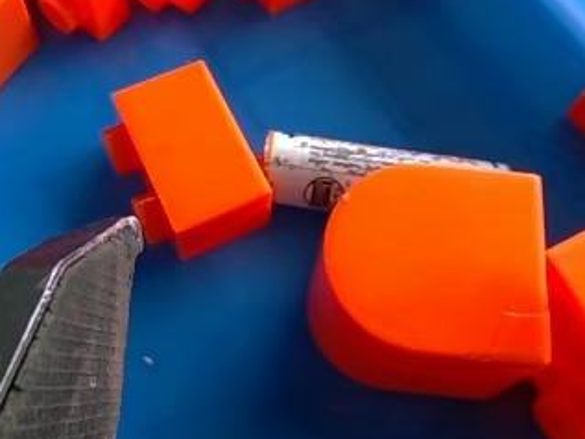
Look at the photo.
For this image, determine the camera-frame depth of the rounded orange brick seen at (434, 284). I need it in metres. around 0.112 m
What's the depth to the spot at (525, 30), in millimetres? around 170 mm
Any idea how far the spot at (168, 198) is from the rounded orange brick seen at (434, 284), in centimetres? around 4.9 cm
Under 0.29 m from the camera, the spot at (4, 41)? yes
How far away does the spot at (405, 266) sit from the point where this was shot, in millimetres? around 113 mm
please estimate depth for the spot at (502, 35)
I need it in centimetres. around 16.9 cm
